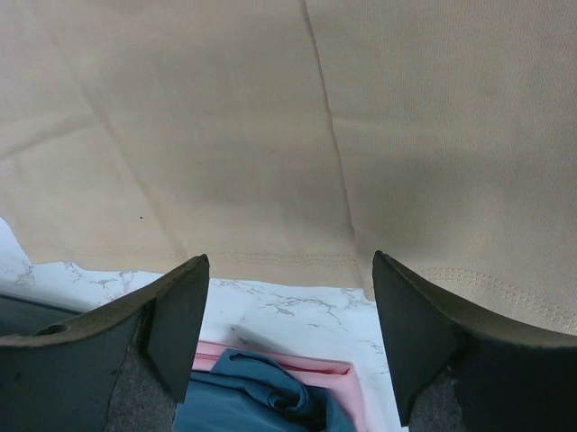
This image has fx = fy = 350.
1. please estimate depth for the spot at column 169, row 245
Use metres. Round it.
About 0.22 metres.
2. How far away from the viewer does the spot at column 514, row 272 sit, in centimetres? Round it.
About 15 centimetres.
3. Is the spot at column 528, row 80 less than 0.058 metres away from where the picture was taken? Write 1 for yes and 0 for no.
0
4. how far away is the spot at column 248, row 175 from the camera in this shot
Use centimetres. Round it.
About 17 centimetres.
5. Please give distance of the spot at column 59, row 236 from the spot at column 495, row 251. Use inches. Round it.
About 11 inches.
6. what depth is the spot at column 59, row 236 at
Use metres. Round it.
About 0.26 metres.
